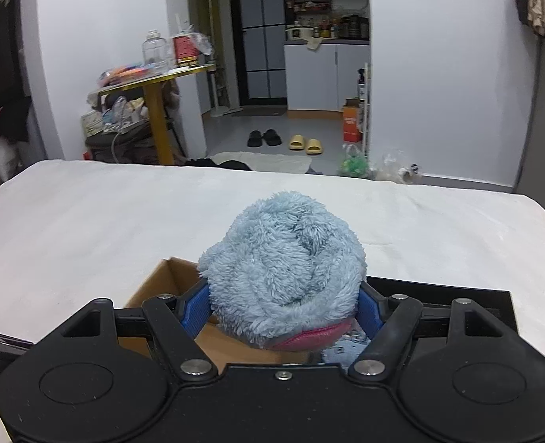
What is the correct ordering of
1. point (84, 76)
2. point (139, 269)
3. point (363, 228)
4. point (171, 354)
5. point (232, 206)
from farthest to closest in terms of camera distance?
point (84, 76), point (232, 206), point (363, 228), point (139, 269), point (171, 354)

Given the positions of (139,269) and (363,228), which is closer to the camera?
(139,269)

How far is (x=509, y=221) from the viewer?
444mm

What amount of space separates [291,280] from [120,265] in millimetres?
445

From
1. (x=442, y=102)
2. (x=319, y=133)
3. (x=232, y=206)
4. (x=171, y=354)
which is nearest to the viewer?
(x=171, y=354)

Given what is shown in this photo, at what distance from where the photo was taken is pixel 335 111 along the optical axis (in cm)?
258.0

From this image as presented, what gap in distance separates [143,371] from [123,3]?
2.097 m

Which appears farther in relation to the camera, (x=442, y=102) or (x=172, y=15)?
(x=172, y=15)

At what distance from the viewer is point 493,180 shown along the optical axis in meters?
1.332

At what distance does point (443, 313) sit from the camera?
0.080 meters

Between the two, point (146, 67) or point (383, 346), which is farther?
point (146, 67)

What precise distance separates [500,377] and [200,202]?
2.031ft

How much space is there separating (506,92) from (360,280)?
1.623 meters

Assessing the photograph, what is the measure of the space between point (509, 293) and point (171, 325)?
0.384m

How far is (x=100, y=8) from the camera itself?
1.216 metres

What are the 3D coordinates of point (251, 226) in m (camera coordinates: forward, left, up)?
(0.133, 0.009, -0.002)

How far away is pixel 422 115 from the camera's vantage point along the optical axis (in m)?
1.299

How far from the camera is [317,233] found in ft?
0.409

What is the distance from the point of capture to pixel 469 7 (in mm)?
877

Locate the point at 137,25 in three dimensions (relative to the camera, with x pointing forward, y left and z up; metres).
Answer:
(1.431, 0.879, 1.234)

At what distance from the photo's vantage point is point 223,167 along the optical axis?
1327 mm

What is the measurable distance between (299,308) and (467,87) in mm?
1560

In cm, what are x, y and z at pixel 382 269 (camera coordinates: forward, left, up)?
(41.5, -16.4, -7.2)
